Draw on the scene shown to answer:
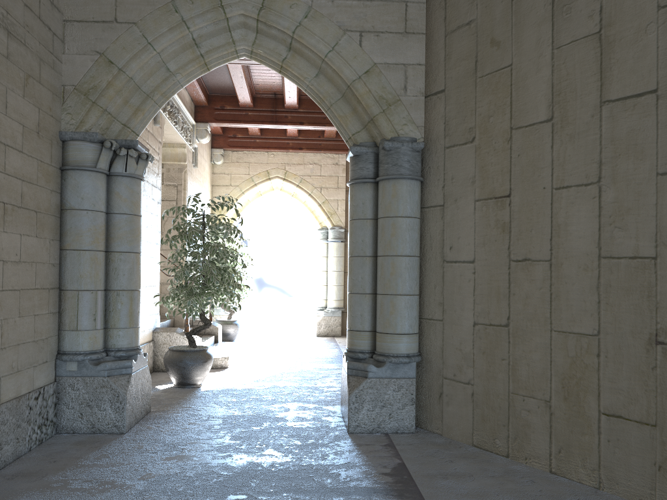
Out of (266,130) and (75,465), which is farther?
(266,130)

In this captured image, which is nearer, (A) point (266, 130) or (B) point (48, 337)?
(B) point (48, 337)

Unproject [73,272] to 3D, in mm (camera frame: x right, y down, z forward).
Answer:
(-1490, -25, 3304)

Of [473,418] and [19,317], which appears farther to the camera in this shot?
[473,418]

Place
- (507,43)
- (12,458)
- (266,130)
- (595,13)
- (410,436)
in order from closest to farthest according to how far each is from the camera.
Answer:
(595,13)
(12,458)
(507,43)
(410,436)
(266,130)

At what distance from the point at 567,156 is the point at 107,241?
2.60m

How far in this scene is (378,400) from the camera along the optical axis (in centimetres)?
341

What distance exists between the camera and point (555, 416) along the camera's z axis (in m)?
2.73

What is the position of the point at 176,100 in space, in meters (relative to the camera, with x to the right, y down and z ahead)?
(-1.73, -1.94, 6.34)

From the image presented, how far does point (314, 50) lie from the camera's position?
3.45 meters

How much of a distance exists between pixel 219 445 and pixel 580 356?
6.22 ft

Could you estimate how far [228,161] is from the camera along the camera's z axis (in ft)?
30.0

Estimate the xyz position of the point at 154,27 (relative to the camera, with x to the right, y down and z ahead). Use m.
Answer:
(-1.05, -1.46, 3.37)

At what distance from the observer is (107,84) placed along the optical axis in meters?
3.36

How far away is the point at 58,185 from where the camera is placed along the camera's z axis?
10.9 ft

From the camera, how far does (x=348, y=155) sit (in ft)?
12.1

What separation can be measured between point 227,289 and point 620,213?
10.1 ft

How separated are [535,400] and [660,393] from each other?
622 mm

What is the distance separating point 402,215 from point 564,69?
3.78ft

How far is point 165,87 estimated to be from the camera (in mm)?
3533

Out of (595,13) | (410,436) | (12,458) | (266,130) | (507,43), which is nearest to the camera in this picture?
(595,13)

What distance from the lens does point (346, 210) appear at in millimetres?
9521

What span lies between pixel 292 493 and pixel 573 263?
163cm
